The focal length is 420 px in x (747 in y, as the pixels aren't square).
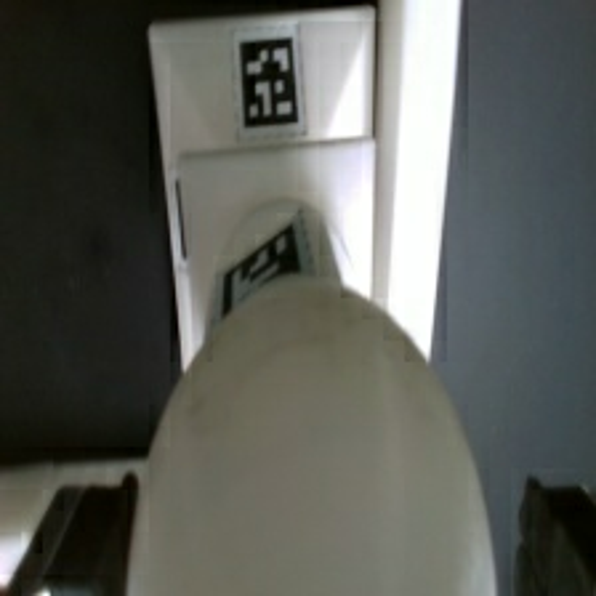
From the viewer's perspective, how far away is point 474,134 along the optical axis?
7.56 inches

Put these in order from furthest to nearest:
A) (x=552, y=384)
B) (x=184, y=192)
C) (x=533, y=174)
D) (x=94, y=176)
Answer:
(x=552, y=384) > (x=533, y=174) > (x=94, y=176) > (x=184, y=192)

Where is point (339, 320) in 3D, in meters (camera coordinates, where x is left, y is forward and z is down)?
(-0.006, 0.069, 0.003)

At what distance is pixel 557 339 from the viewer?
0.225m

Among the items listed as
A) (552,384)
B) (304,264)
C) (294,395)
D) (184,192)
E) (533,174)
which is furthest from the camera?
(552,384)

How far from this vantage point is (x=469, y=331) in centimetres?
21.7

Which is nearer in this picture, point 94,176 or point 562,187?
point 94,176

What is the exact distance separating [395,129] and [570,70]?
0.095 meters

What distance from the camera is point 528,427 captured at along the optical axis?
237 mm

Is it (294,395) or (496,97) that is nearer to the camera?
(294,395)

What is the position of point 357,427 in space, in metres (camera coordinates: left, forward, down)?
(-0.008, 0.060, 0.011)

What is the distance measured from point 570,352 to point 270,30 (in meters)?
0.187

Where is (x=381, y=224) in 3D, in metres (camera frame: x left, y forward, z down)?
(-0.033, 0.174, -0.016)

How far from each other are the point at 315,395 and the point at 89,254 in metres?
0.154

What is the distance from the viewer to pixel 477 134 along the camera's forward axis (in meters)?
0.192

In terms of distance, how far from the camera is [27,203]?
174 mm

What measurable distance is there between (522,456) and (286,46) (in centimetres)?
18.8

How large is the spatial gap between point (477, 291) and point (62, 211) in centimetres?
19.3

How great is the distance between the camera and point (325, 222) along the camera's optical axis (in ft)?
0.389

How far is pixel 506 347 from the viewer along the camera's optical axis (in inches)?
8.74

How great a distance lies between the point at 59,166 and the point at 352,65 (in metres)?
0.121

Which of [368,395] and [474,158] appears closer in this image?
[368,395]

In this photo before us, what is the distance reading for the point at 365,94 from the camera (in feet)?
0.554
